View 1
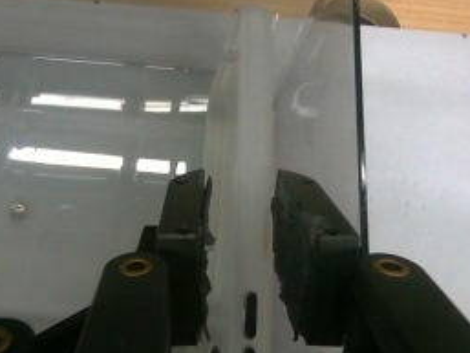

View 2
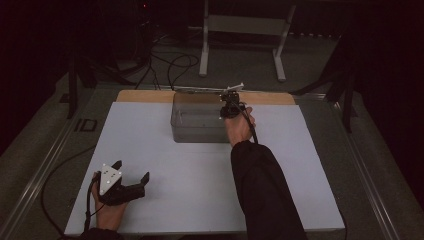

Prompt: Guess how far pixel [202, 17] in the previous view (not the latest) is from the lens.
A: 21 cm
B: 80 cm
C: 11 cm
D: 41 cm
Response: A: 21 cm

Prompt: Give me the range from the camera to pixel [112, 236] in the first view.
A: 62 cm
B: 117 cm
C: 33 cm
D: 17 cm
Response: D: 17 cm

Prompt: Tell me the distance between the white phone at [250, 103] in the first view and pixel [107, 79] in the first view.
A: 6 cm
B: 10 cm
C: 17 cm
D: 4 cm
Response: B: 10 cm

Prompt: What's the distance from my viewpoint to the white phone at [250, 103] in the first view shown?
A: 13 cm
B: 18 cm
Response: A: 13 cm

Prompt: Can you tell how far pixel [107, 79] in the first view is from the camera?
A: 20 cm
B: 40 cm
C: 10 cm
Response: A: 20 cm

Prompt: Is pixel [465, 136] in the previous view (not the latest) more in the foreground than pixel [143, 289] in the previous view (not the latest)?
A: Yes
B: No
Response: B: No

